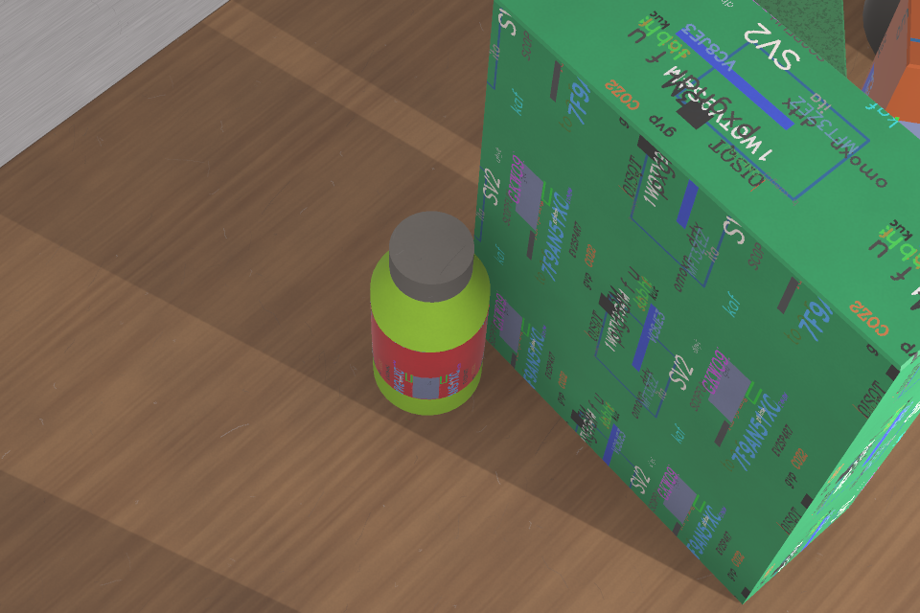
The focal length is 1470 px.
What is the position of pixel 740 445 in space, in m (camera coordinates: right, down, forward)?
(0.091, 0.045, 0.477)

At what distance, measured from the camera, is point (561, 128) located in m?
0.447

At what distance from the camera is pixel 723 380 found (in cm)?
46.0

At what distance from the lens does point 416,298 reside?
520 mm

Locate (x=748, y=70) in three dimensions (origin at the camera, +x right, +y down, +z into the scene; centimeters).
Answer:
(8.3, -6.8, 42.3)

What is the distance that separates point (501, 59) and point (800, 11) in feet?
0.806

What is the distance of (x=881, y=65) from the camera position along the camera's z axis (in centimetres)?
49.7

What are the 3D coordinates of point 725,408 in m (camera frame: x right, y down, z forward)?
(0.085, 0.033, 0.470)

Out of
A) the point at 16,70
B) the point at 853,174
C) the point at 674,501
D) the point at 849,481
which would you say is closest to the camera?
the point at 853,174

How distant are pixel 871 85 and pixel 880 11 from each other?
0.588ft

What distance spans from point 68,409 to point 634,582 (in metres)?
0.232

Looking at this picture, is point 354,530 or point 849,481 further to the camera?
point 354,530

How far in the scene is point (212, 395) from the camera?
1.932 ft

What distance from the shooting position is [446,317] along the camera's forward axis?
20.71 inches

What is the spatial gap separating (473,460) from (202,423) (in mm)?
108

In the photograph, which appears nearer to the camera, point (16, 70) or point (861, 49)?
point (861, 49)

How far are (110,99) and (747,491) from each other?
1.109 ft

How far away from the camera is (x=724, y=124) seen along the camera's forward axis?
41.4 centimetres

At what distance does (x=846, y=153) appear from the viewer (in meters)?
0.410

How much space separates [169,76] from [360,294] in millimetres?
143

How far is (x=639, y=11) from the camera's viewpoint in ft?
1.417

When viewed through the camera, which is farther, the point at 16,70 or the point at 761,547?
the point at 16,70

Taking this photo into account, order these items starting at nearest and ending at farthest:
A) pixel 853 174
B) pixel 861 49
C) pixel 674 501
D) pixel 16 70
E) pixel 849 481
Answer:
pixel 853 174, pixel 849 481, pixel 674 501, pixel 861 49, pixel 16 70
